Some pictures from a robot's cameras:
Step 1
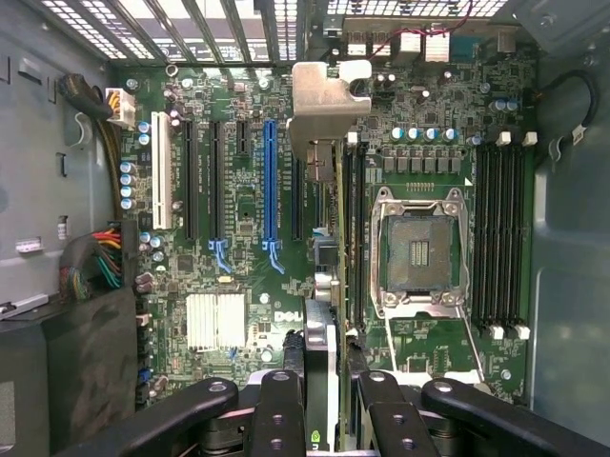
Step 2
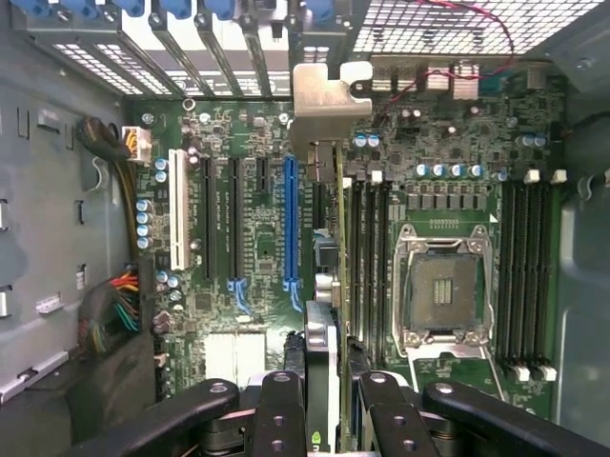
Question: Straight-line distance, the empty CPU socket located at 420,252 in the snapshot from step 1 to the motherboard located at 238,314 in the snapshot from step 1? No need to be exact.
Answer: 150 millimeters

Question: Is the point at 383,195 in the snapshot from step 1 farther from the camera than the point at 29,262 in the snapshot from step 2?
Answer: yep

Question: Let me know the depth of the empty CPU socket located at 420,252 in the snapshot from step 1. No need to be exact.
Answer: 294 millimeters

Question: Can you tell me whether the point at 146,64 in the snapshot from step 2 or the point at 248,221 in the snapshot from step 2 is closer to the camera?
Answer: the point at 146,64 in the snapshot from step 2

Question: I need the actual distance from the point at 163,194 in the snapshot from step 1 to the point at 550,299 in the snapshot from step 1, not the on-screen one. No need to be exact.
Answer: 299 millimeters

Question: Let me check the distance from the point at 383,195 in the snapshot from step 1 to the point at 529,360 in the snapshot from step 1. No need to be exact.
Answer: 179 millimeters

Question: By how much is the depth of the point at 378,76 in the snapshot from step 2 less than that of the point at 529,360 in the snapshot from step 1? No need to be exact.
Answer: 39 millimeters

